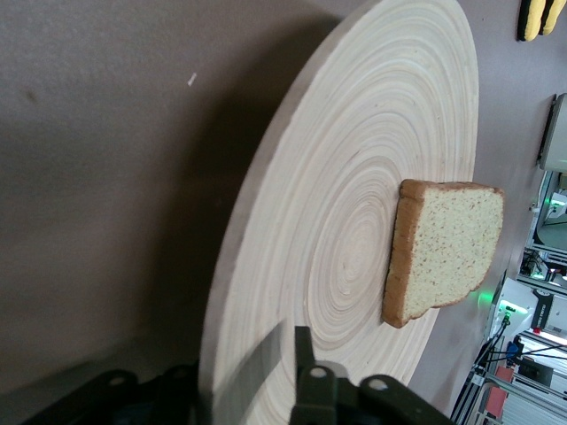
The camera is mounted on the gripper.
Operator: I need to know which of the spot at (499, 13) and the spot at (473, 225) is farther from the camera.
a) the spot at (499, 13)
b) the spot at (473, 225)
Robot: a) the spot at (499, 13)
Operator: I need to know which of the spot at (389, 368) and the spot at (264, 319) is farther from the camera.
a) the spot at (264, 319)
b) the spot at (389, 368)
Robot: b) the spot at (389, 368)
Operator: I need to know which of the spot at (3, 197) and the spot at (434, 24) is farther from the camera.
a) the spot at (3, 197)
b) the spot at (434, 24)
Robot: b) the spot at (434, 24)
